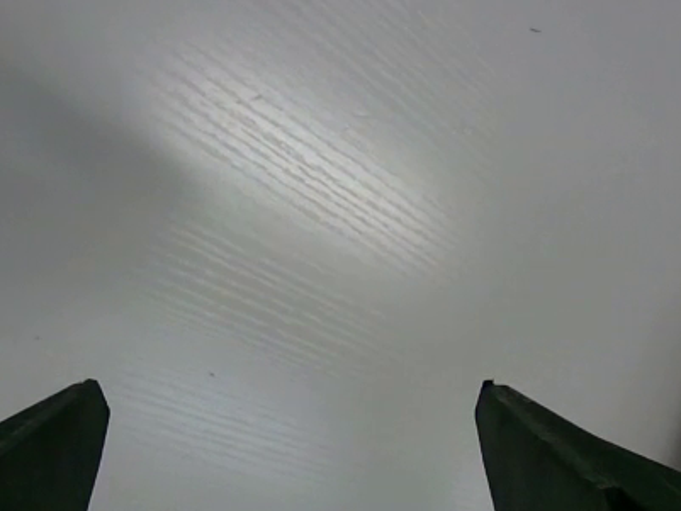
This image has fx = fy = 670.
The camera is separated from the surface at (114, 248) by 24 cm.
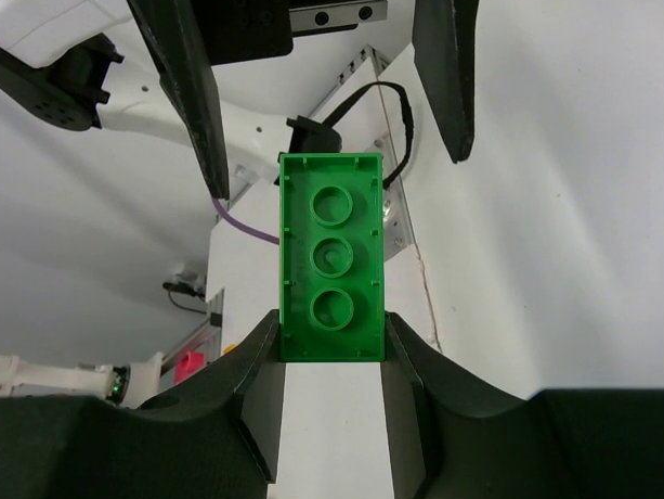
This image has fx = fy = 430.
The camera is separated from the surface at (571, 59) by 42 cm.
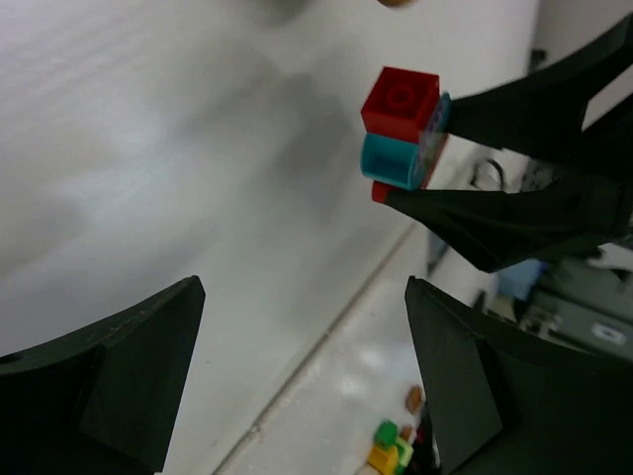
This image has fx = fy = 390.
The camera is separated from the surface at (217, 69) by 18 cm.
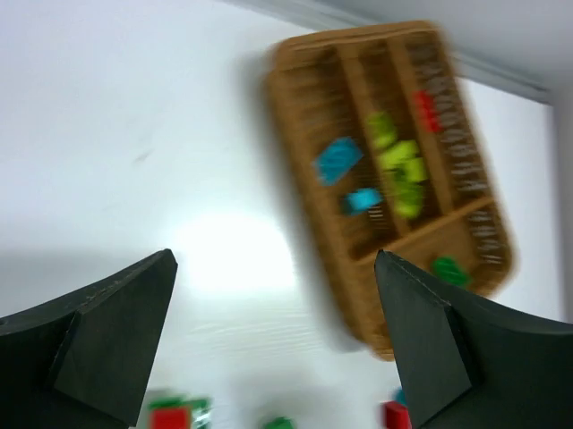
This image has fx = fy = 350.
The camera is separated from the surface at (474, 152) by 51 cm.
